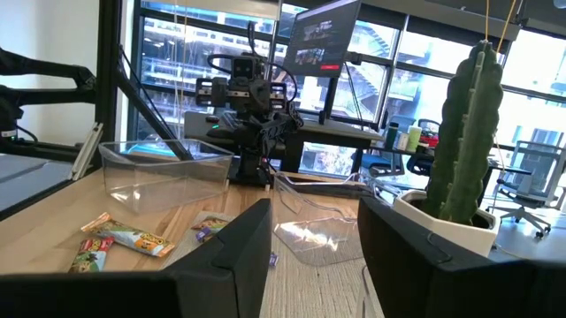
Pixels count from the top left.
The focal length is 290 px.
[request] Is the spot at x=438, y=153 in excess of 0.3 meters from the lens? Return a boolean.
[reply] True
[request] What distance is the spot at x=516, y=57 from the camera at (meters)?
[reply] 3.670 meters.
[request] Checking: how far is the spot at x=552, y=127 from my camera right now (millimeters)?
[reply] 3836 millimeters.
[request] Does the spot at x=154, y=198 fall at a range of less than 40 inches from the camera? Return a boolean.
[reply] True
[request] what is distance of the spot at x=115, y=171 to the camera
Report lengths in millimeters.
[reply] 527 millimeters.
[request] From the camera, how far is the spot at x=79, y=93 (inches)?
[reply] 27.0 inches.
